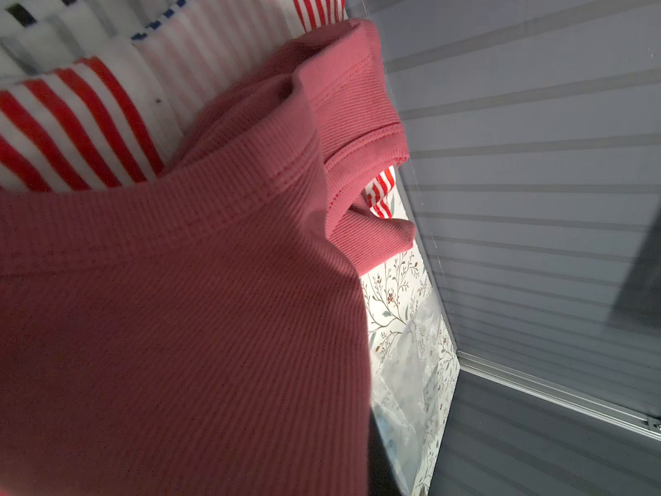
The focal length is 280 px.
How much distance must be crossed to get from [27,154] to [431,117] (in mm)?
346

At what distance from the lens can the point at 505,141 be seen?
30.8 cm

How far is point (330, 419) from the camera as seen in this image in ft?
0.21

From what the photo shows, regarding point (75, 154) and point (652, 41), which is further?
point (652, 41)

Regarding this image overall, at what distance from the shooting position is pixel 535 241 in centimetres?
39.4

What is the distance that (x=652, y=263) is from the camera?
328 mm

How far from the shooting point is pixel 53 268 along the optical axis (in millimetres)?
80

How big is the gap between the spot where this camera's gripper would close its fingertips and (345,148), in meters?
0.12

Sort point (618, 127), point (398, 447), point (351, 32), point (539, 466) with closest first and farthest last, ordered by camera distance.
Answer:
point (351, 32) → point (618, 127) → point (398, 447) → point (539, 466)

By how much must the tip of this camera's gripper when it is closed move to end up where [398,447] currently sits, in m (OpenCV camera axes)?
(0.116, 0.280, 0.391)

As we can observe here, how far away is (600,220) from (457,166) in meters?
0.18

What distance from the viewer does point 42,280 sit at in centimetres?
7.9

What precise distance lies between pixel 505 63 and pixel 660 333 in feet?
1.55

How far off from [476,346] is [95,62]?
0.90 m

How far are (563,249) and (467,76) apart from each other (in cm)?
27.3

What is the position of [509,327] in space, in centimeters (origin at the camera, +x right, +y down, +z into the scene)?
(40.5, 16.8, 60.6)

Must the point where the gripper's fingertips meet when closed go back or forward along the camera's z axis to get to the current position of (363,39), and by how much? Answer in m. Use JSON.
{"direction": "forward", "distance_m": 0.055}

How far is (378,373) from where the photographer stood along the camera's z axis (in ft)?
1.30

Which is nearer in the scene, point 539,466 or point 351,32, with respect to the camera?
point 351,32

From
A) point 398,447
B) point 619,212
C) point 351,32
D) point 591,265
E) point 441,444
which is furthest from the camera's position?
point 441,444

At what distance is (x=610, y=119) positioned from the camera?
24.5cm

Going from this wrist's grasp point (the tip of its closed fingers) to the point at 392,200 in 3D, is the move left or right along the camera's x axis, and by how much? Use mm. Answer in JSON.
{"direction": "right", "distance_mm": 80}

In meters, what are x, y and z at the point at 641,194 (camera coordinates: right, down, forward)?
(0.330, -0.053, 0.277)

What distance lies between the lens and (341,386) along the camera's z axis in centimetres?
7.0

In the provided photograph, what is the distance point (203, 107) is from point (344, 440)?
0.13 m

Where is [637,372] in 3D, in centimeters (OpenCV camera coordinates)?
(58.6, 22.2, 50.0)

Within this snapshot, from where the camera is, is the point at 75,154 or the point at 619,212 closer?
the point at 75,154
